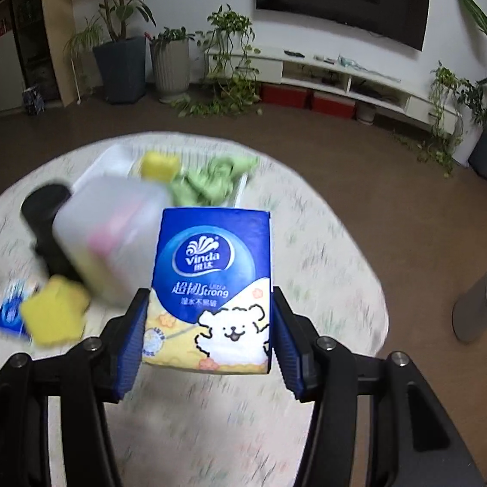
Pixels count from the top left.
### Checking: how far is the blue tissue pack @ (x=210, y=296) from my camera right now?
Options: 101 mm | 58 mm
101 mm

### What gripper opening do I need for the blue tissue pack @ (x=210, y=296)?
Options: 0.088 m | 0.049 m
0.049 m

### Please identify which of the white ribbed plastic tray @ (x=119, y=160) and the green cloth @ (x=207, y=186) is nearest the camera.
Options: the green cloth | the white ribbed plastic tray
the green cloth

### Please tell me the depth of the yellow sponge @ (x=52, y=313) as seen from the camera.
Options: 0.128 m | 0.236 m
0.236 m

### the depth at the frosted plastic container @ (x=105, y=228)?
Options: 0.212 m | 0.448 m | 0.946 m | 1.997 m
0.212 m

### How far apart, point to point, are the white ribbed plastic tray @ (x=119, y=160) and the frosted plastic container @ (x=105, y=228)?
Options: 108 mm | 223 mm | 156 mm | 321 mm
321 mm

